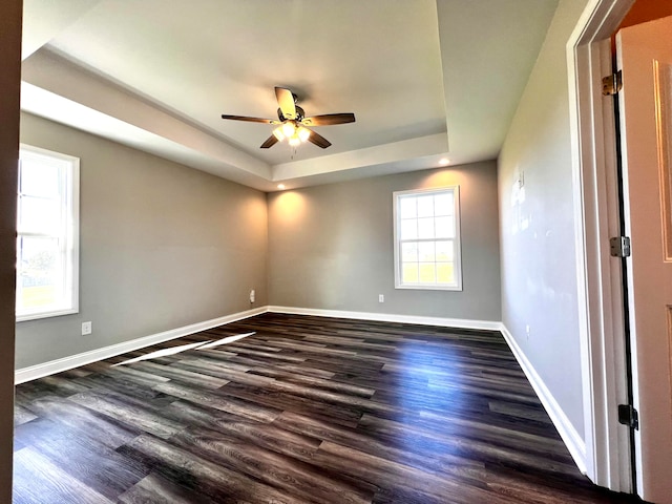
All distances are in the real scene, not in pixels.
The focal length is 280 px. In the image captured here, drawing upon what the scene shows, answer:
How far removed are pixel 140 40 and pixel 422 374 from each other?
356 centimetres

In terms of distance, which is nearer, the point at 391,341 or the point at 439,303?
the point at 391,341

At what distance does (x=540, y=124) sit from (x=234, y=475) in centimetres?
282

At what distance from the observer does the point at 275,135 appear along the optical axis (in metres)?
2.93

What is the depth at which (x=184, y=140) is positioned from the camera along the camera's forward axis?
11.0 ft

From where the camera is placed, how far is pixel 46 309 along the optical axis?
2699 millimetres

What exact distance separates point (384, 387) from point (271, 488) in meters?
1.20

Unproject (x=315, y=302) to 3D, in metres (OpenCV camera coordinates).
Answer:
(-0.39, 0.96, 5.22)

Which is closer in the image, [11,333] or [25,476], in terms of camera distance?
[11,333]

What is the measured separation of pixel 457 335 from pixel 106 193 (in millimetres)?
4642

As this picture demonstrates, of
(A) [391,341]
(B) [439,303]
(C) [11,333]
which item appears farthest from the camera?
(B) [439,303]

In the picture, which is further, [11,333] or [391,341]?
[391,341]

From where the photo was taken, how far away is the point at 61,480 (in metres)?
1.35

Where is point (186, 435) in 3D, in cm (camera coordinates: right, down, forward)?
(-92, 112, 169)

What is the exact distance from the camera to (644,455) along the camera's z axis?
46.2 inches

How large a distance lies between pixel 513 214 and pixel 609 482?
2.18 metres

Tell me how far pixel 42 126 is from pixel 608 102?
435 cm

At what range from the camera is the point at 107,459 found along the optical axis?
149 cm

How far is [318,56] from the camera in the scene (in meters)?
2.25

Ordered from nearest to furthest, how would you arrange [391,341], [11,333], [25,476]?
1. [11,333]
2. [25,476]
3. [391,341]

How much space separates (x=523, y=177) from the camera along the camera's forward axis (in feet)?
7.83

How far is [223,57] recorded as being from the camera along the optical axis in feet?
7.36

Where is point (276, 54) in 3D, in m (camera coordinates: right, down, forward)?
(-0.47, -1.58, 2.21)
